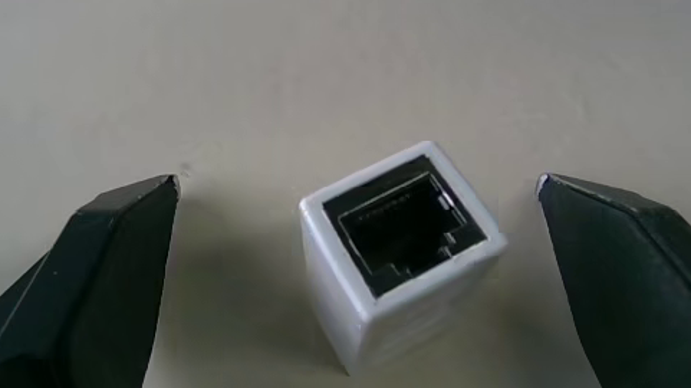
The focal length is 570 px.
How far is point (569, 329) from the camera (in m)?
0.096
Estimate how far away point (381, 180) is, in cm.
8.3
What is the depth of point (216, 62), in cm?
12.3
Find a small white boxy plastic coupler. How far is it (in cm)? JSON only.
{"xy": [398, 236], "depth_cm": 8.8}
